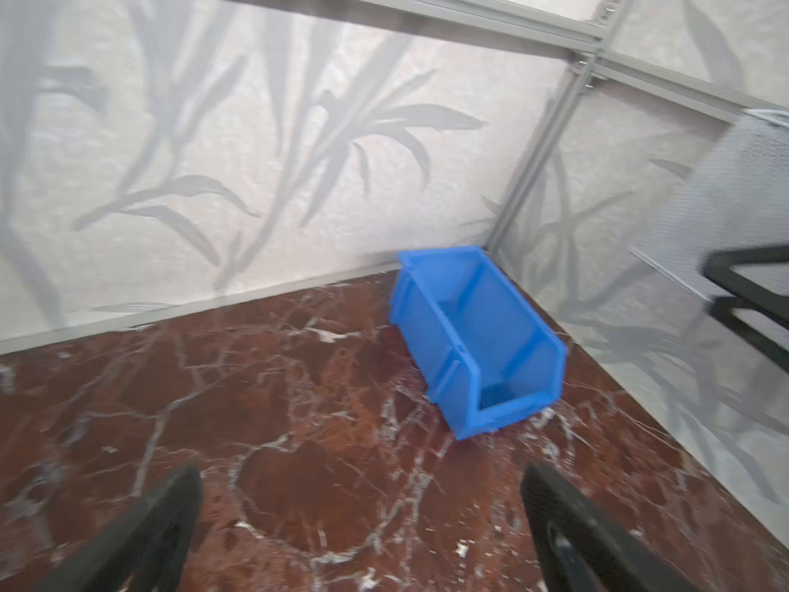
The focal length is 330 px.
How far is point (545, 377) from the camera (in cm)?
44.7
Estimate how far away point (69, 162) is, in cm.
34.3
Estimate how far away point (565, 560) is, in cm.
8.0
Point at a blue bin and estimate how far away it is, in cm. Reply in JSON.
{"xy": [489, 356], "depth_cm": 53.9}
